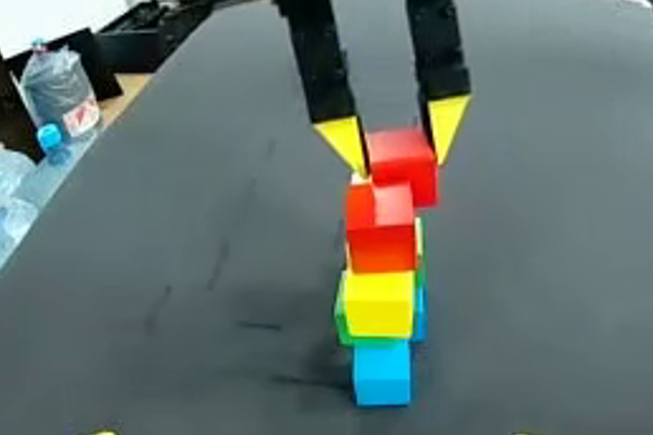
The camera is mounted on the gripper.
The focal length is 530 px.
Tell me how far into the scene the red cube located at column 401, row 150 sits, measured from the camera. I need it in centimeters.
25 cm
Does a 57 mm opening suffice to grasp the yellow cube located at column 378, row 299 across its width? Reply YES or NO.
YES
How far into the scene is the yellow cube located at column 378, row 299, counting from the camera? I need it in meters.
0.24 m
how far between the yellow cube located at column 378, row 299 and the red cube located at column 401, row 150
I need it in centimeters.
7 cm
